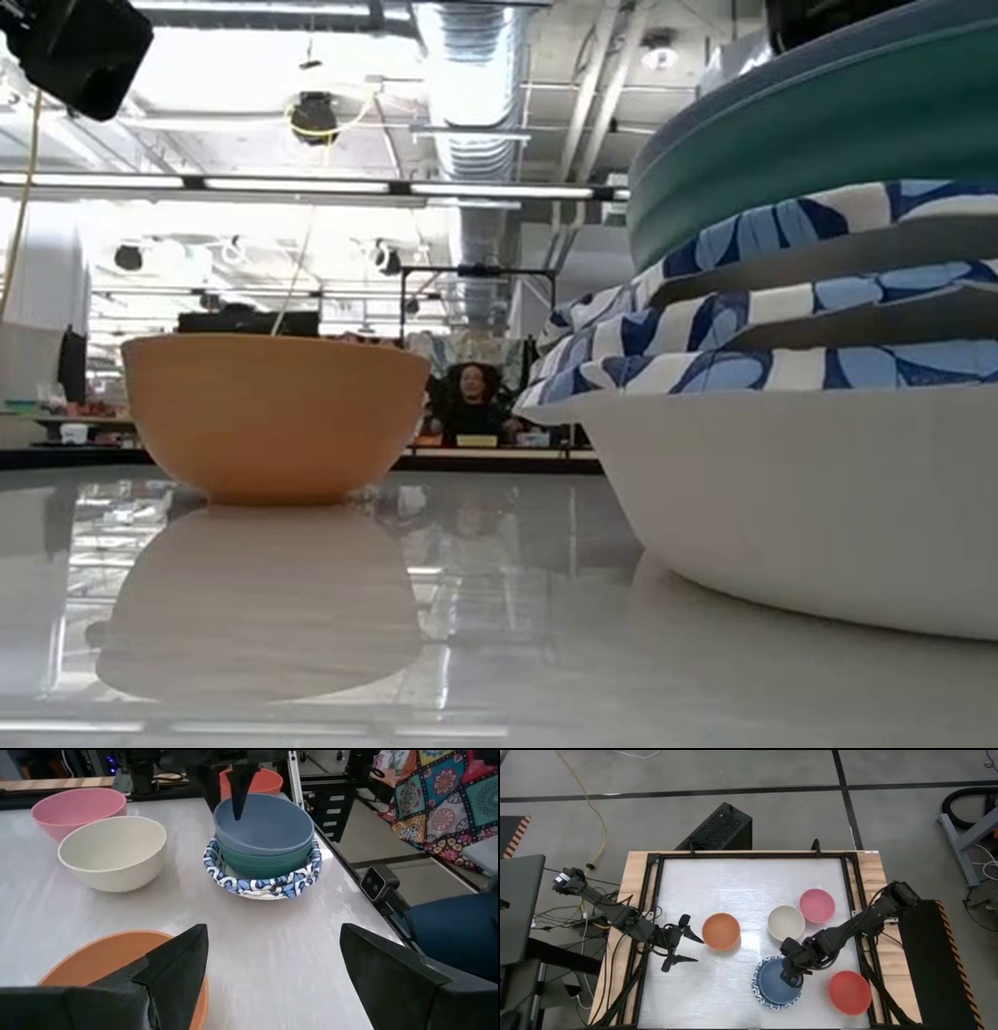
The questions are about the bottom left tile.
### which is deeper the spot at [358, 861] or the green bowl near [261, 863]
The spot at [358, 861]

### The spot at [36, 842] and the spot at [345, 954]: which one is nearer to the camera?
The spot at [345, 954]

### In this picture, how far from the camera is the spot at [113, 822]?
423 millimeters

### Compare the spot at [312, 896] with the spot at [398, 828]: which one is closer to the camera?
The spot at [312, 896]

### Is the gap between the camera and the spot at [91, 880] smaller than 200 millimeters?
No

